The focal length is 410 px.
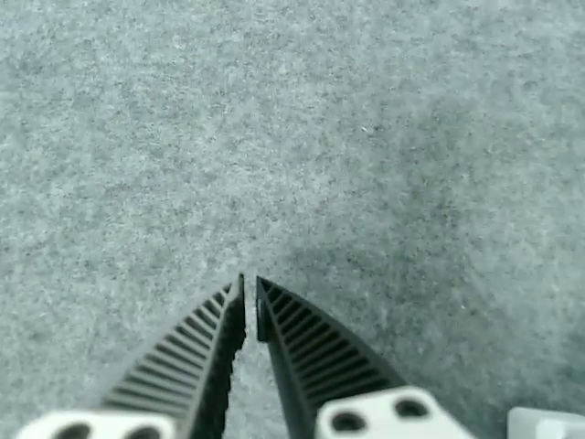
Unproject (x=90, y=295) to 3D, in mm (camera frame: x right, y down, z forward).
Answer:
(-71, 29, 153)

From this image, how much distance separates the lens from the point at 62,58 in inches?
6.66

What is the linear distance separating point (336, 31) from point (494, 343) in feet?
0.439

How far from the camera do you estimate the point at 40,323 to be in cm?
15.2

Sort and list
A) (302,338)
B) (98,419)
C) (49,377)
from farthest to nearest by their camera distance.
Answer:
1. (49,377)
2. (302,338)
3. (98,419)

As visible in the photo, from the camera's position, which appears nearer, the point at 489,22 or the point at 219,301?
the point at 219,301

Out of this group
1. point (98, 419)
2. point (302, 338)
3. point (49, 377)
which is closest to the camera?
point (98, 419)

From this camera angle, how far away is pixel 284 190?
0.522 ft

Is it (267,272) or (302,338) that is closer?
(302,338)

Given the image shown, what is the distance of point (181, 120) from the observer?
164 mm

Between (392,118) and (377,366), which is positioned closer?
(377,366)

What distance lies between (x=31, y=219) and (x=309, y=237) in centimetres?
10.6

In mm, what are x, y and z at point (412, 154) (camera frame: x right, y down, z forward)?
(50, -24, 161)

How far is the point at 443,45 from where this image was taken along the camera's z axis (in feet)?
0.544

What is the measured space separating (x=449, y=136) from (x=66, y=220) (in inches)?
5.93

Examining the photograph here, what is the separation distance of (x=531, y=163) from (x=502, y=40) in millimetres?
50

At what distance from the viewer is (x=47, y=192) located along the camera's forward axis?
161 mm

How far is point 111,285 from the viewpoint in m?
0.154

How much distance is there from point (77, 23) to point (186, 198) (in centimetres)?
8.7

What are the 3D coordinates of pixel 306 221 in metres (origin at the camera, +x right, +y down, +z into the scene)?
(0.009, 0.002, 0.157)

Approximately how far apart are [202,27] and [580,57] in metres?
0.152

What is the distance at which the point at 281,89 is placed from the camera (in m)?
0.166

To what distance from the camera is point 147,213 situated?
6.22 inches
